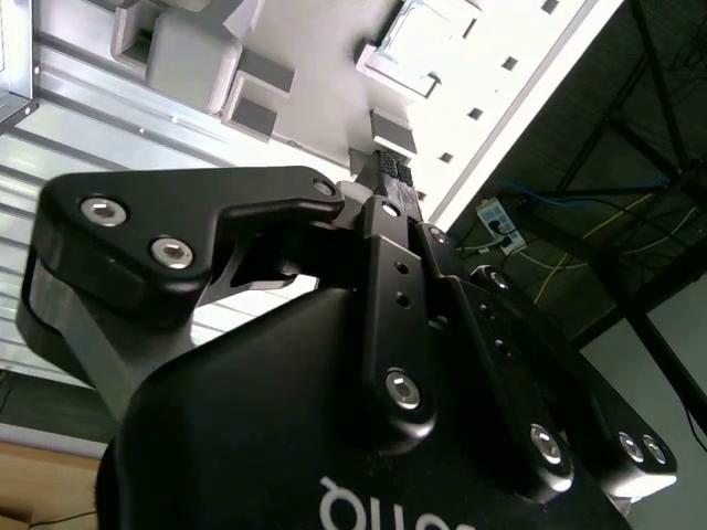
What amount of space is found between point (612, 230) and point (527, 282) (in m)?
0.324

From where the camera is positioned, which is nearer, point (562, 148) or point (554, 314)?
point (562, 148)

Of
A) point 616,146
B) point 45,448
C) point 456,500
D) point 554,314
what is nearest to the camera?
point 456,500

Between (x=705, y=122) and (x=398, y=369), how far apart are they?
61.11 inches

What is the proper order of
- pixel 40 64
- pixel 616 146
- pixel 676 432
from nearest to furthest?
pixel 40 64 < pixel 616 146 < pixel 676 432

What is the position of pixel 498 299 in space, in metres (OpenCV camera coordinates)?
(0.040, 0.010, 0.119)

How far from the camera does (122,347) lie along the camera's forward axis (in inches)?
2.76

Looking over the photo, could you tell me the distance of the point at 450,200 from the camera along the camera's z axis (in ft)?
1.226

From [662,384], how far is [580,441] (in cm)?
167.6

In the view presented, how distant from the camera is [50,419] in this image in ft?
5.797

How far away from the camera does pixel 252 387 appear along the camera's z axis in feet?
0.216

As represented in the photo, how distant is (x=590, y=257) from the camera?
145.3 centimetres

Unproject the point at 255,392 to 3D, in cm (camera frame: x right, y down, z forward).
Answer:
(-1.4, 1.9, 6.5)

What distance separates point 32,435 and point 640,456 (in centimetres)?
123.3

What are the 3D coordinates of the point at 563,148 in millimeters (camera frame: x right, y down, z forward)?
(610, -330, 1247)

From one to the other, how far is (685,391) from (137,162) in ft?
4.092

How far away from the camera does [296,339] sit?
78mm

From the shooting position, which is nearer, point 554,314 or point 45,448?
point 45,448

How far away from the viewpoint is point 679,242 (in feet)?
4.785

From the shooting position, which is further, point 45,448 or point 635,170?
point 635,170

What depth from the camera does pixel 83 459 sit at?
0.964 m

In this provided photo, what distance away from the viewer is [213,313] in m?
0.457

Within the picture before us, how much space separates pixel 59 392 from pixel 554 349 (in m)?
2.225
